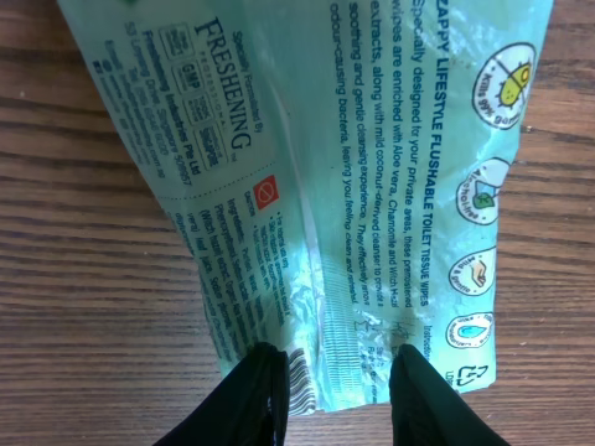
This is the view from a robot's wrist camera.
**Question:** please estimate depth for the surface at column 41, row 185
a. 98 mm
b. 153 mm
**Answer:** a. 98 mm

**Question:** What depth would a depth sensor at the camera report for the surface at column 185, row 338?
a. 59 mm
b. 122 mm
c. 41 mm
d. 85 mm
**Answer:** b. 122 mm

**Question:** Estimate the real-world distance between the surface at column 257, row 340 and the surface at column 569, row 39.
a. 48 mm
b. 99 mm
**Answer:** b. 99 mm

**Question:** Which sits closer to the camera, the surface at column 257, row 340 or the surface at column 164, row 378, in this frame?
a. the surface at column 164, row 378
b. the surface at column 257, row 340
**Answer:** b. the surface at column 257, row 340

